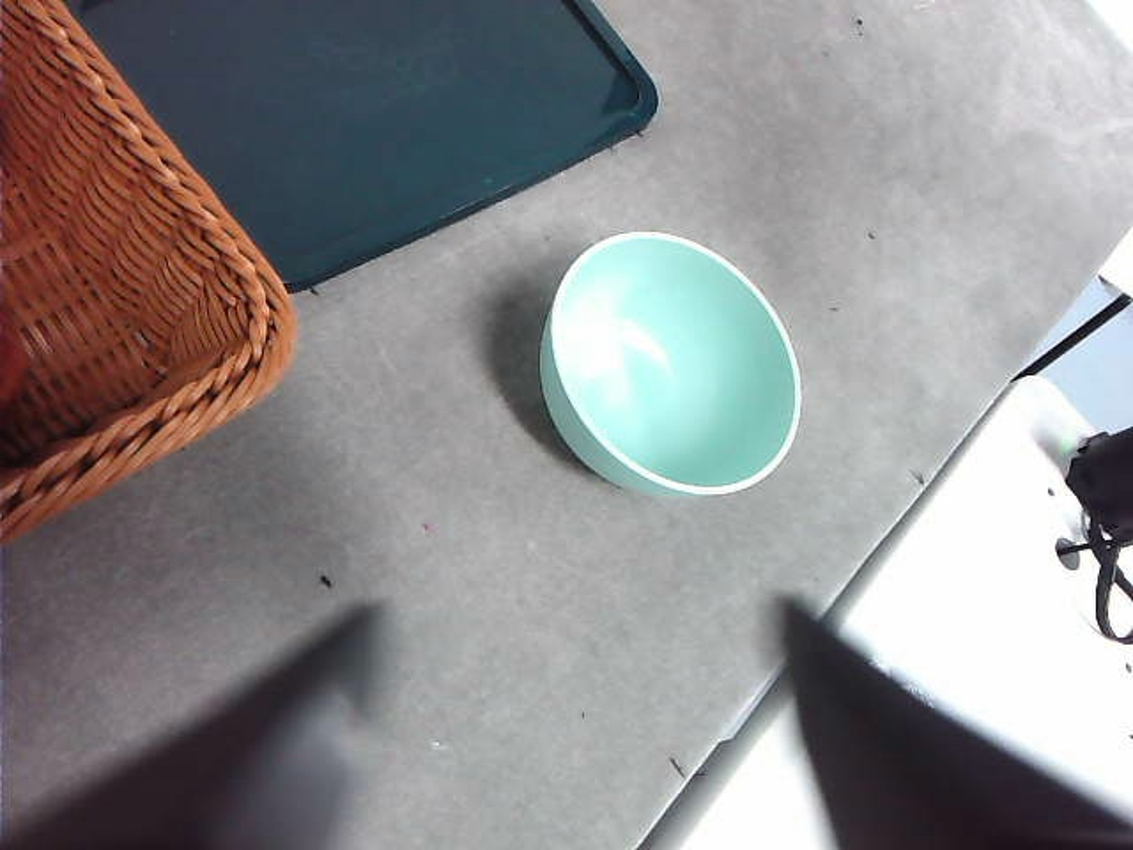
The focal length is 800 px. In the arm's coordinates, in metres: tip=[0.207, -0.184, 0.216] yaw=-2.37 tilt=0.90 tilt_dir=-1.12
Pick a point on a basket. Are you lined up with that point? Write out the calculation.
Basket: at (124, 300)
Where the gripper would land if lowered straight down: (384, 750)
Error right in the picture ≈ -0.112 m
Error up in the picture ≈ 0.145 m
Picture right, in the arm's axes = (cos(yaw), sin(yaw)) = (cos(-2.37), sin(-2.37)) = (-0.717, -0.697)
Picture up, in the arm's axes = (-sin(yaw), cos(yaw)) = (0.697, -0.717)
Move = error right × picture right + error up × picture up = -0.112 × (-0.717, -0.697) + 0.145 × (0.697, -0.717) = (0.181, -0.026) m
New position = tip + move = (0.207, -0.184) + (0.181, -0.026) = (0.388, -0.210) m
Distance to move = √(0.181² + (-0.026)²) = 0.183 m
Lined up (within 0.02 m)? 0.183 ≥ 0.02, so no
